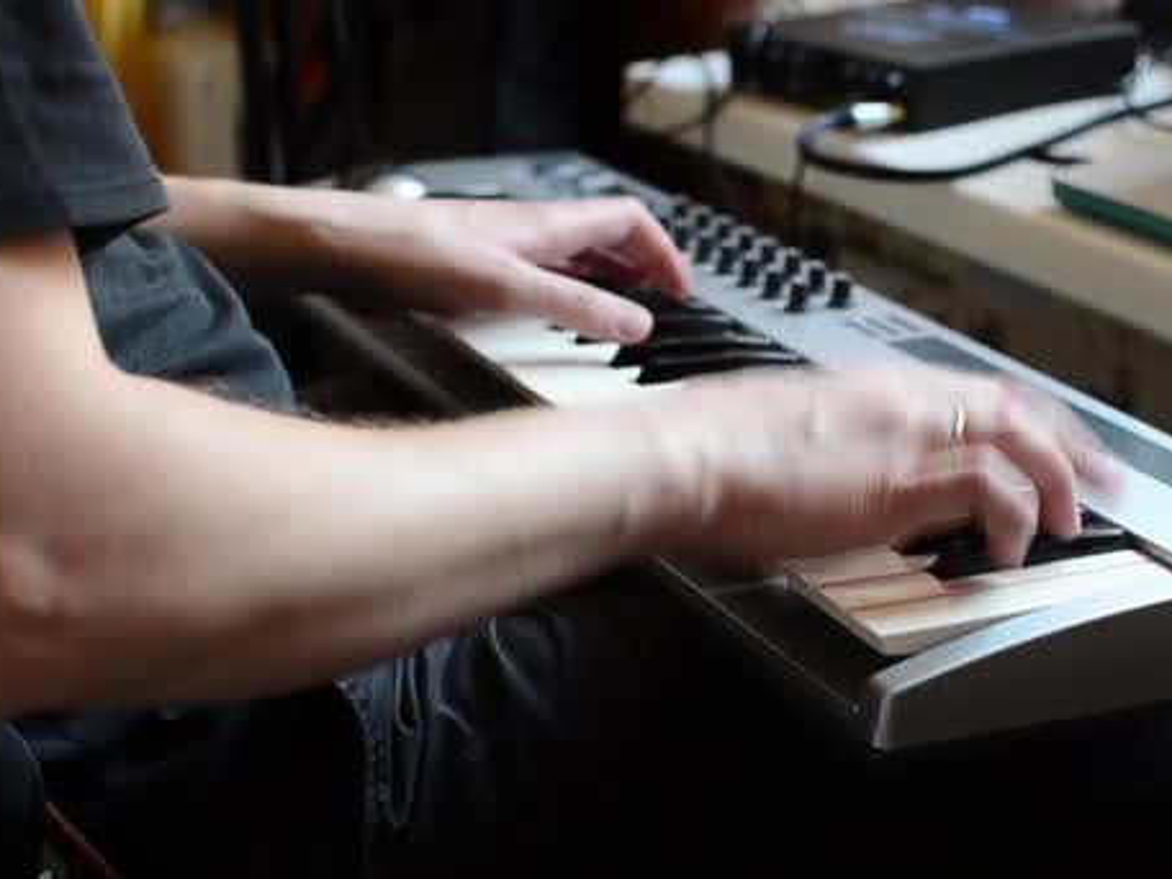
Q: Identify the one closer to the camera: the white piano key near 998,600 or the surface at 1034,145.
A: That's the white piano key near 998,600.
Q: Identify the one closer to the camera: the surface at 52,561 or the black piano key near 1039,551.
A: That's the surface at 52,561.
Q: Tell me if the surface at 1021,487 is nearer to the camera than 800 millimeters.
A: Nope.
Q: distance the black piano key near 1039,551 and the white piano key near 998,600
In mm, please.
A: Looks like 49 millimeters.
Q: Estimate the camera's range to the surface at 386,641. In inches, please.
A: About 41 inches from the camera.
